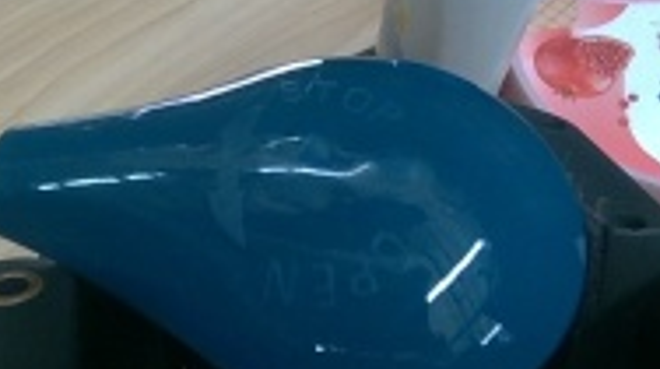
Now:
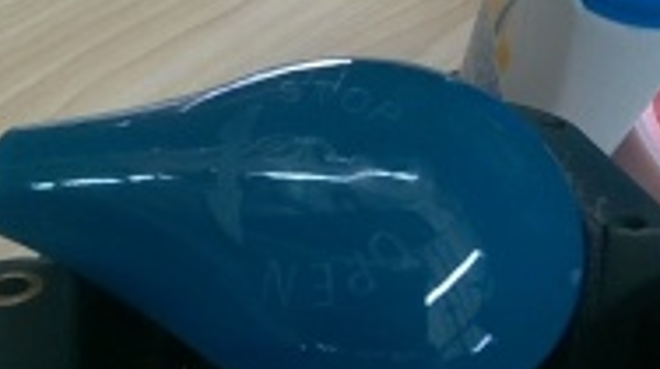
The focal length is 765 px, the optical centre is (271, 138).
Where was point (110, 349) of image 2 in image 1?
on the gripper
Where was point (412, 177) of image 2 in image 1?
moved
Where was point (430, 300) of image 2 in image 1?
moved
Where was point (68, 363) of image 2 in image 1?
on the gripper
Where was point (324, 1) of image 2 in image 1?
out of view
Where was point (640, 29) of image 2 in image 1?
out of view
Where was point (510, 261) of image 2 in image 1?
on the gripper
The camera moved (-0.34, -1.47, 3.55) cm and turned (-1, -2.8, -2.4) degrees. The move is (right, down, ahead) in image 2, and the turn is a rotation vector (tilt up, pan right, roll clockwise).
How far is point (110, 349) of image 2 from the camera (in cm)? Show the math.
In image 1: it moves with the camera, so can't triangulate
Depth ≈ 8.1 cm
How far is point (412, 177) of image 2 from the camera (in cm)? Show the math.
In image 1: it moved, so can't triangulate
Depth ≈ 7.3 cm
